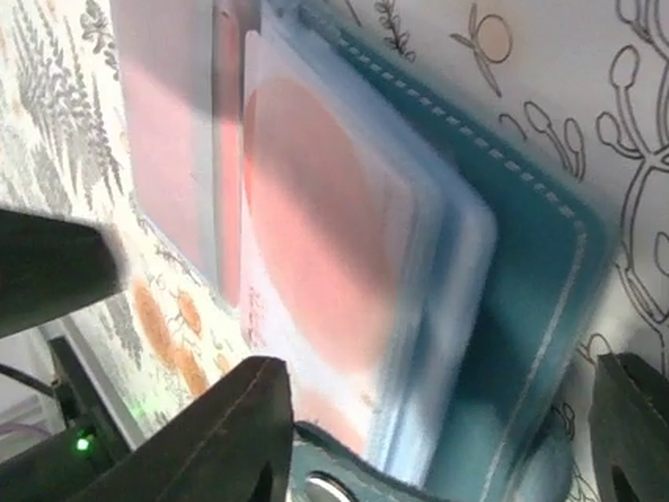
(1) how far is the card holder at (500, 468) off the gripper centerline, left or right? In cm, please.
Solution: 0.8 centimetres to the right
